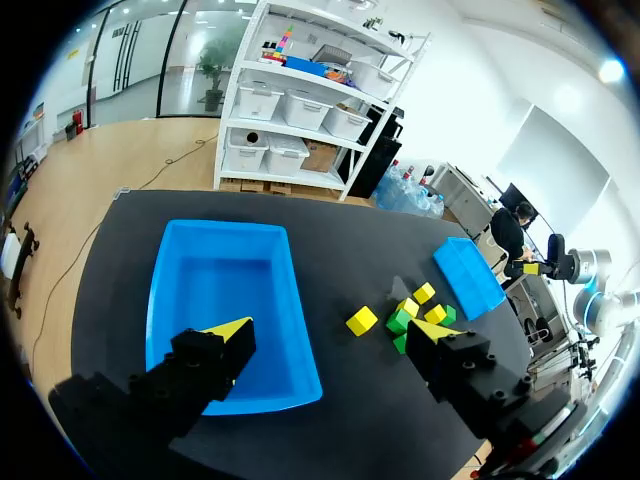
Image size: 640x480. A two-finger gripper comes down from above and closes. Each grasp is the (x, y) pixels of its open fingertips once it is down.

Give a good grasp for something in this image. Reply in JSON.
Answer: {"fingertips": [[414, 286], [429, 302]]}

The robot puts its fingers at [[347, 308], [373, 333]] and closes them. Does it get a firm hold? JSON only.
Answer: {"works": true}

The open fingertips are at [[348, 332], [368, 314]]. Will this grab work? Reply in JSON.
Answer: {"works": true}

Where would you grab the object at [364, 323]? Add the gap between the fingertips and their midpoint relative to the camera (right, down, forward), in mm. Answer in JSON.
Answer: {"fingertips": [[344, 309], [372, 336]], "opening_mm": 63, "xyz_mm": [45, 122, 310]}

